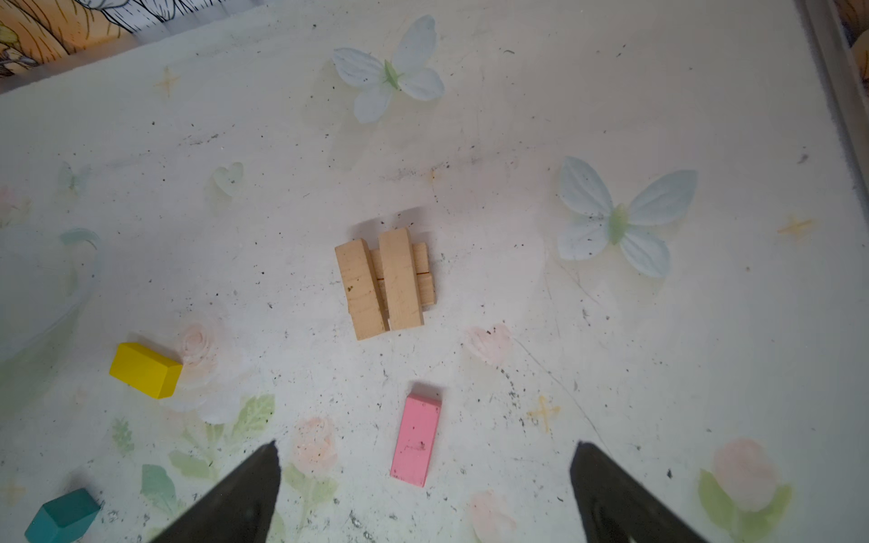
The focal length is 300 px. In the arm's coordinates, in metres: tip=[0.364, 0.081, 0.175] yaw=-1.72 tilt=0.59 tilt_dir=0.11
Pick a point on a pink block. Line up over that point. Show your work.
Pink block: at (421, 415)
Going straight down, the gripper lands at: (456, 372)
Offset right in the image ~ -0.028 m
Offset up in the image ~ -0.029 m
Image right, in the arm's axes = (cos(yaw), sin(yaw)) = (cos(-1.72), sin(-1.72)) = (-0.149, -0.989)
Image up, in the arm's axes = (-sin(yaw), cos(yaw)) = (0.989, -0.149)
Move = offset right * image right + offset up * image up = -0.028 * (-0.149, -0.989) + (-0.029) * (0.989, -0.149) = (-0.025, 0.032) m
New position = tip + move = (0.364, 0.081) + (-0.025, 0.032) = (0.339, 0.113) m
Length of the move = sqrt((-0.025)**2 + 0.032**2) = 0.041 m
Lined up before the move (within 0.02 m)? 0.041 >= 0.02, so no
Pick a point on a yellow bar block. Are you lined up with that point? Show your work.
Yellow bar block: at (143, 368)
Going straight down, the gripper lands at: (456, 372)
Offset right in the image ~ -0.293 m
Offset up in the image ~ 0.000 m
Image right, in the arm's axes = (cos(yaw), sin(yaw)) = (cos(-1.72), sin(-1.72)) = (-0.149, -0.989)
Image up, in the arm's axes = (-sin(yaw), cos(yaw)) = (0.989, -0.149)
Move = offset right * image right + offset up * image up = -0.293 * (-0.149, -0.989) + 0.000 * (0.989, -0.149) = (0.044, 0.290) m
New position = tip + move = (0.364, 0.081) + (0.044, 0.290) = (0.408, 0.371) m
Length of the move = sqrt(0.044**2 + 0.290**2) = 0.293 m
Lined up (within 0.02 m)? 0.293 >= 0.02, so no
